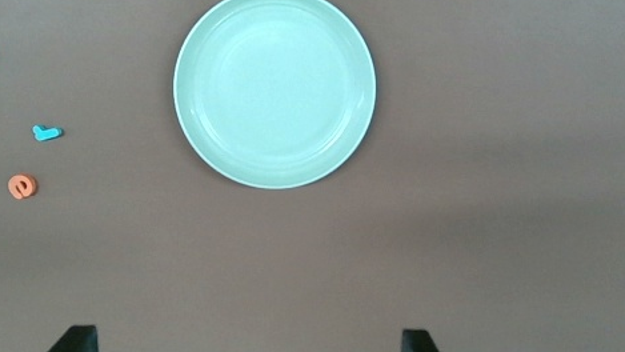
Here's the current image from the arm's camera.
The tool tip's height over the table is 384 millimeters.
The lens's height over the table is 533 millimeters.
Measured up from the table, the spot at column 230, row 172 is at 19 millimeters.
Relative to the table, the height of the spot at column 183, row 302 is 0 millimeters.
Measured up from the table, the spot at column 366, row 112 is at 20 millimeters.
